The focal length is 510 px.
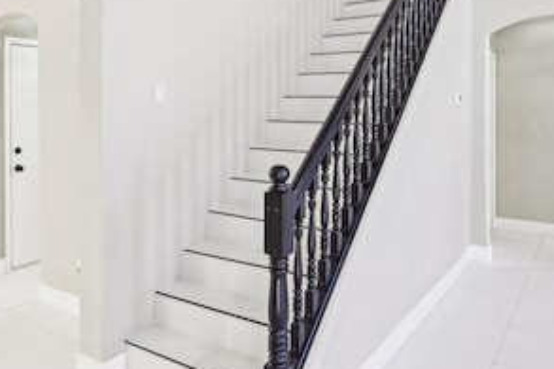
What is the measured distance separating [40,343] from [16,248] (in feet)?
5.50

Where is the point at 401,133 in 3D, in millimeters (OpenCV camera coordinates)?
(754, -330, 3121)

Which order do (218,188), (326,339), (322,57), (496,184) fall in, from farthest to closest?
(496,184)
(322,57)
(218,188)
(326,339)

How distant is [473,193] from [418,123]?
1990 mm

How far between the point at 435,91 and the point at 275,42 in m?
1.30

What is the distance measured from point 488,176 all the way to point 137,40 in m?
3.79

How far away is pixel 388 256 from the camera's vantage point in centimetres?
311

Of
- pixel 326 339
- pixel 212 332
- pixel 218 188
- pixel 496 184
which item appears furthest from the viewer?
pixel 496 184

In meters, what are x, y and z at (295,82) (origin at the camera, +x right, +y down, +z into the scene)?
(0.16, -0.90, 4.33)

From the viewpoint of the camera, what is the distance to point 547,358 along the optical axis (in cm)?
332

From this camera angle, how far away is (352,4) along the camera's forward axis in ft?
16.7

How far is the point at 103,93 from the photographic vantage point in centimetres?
261

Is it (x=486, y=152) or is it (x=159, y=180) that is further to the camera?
(x=486, y=152)

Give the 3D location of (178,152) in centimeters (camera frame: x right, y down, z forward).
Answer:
(-63, -22, 315)

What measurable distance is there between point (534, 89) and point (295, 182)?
513 cm

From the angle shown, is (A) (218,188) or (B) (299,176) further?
(A) (218,188)

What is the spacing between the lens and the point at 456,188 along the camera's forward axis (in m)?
4.57

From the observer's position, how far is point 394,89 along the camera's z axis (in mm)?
3143

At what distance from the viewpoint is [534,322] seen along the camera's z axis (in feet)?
12.6

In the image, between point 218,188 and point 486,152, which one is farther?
point 486,152

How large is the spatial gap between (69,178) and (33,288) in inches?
43.8

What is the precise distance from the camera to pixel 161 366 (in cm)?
279

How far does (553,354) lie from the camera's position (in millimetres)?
3367
